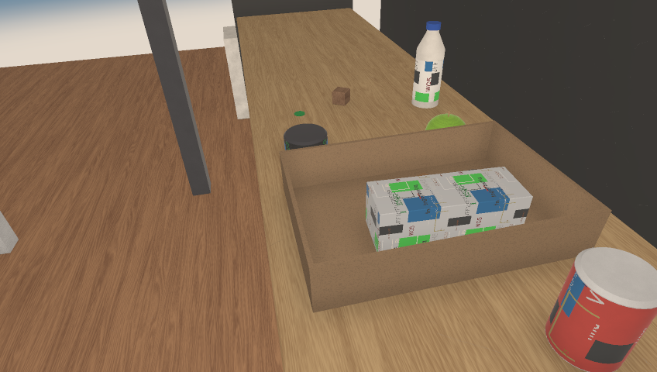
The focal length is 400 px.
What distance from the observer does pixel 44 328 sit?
5.165 feet

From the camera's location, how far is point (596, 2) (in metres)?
0.750

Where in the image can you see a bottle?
(428, 67)

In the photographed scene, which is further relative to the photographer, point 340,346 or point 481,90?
point 481,90

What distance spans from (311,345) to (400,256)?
139mm

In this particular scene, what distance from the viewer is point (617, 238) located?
0.560 meters

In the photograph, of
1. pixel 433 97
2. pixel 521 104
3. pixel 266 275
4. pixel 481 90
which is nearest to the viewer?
pixel 433 97

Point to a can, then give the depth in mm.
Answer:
[603,309], 357 mm

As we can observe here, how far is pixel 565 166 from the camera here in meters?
0.888

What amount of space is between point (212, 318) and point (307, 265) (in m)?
1.302

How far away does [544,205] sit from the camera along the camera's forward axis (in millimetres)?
603

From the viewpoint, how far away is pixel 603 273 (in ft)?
1.205

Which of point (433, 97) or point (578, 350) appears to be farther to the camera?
point (433, 97)

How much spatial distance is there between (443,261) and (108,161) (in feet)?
8.716

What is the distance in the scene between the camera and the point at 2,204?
89.01 inches

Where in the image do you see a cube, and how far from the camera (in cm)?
(341, 96), 94.3 cm

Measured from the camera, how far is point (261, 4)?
5.724 ft

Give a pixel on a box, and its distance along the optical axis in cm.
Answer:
[443,206], 51.2 cm

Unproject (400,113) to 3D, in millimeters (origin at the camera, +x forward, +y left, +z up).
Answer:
(910, -163, 165)

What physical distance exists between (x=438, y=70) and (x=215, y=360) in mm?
1227

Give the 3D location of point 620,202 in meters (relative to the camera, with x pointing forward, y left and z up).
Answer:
(0.762, -0.557, -0.032)
